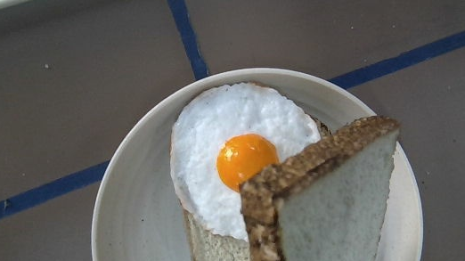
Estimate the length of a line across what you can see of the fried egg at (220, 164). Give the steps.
Actual size ≈ 8.7 cm
Edge pixels: (188, 210), (275, 90)
Size in the image = sqrt((275 - 188)^2 + (210 - 90)^2) = 148 px
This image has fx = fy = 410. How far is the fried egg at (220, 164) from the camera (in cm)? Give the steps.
Depth = focal length * actual size / size in the image = 410 * 8.7 / 148 = 24.1 cm
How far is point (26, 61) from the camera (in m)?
0.25
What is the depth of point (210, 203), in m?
0.24
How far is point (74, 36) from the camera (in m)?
0.25
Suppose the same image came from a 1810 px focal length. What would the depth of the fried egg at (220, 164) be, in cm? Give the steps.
Depth = focal length * actual size / size in the image = 1810 * 8.7 / 148 = 106.4 cm
